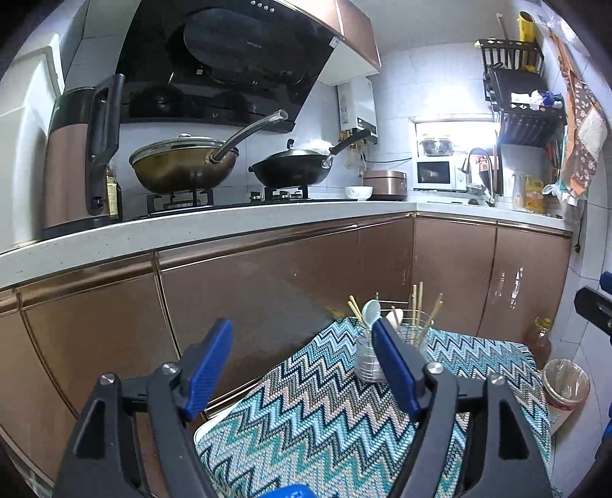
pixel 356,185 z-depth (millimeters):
1690
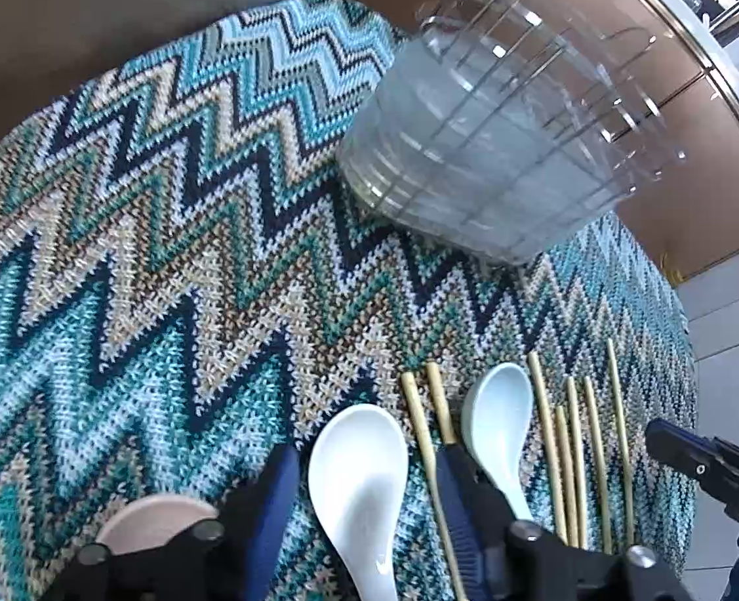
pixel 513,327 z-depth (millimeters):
231
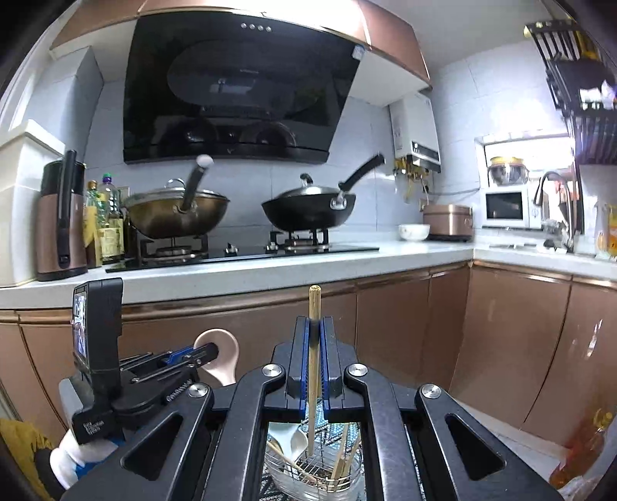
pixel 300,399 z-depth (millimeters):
67
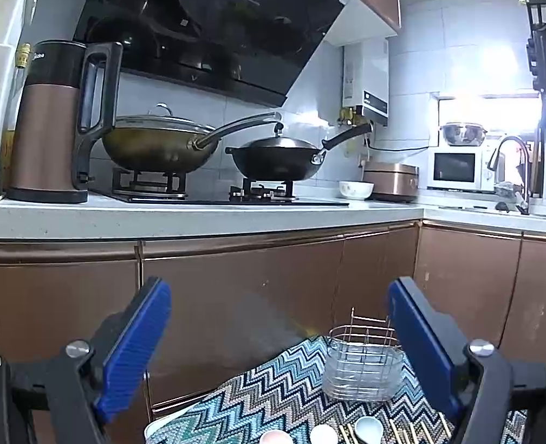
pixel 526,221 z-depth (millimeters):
991
